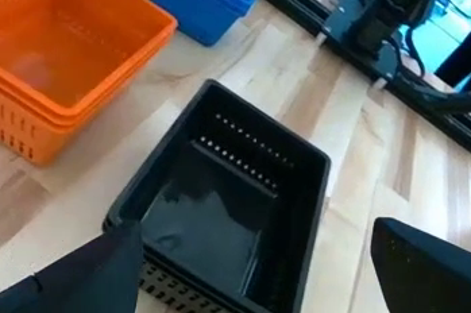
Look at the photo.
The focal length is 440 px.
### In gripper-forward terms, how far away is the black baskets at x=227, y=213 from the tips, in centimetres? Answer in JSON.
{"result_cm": 20.1}

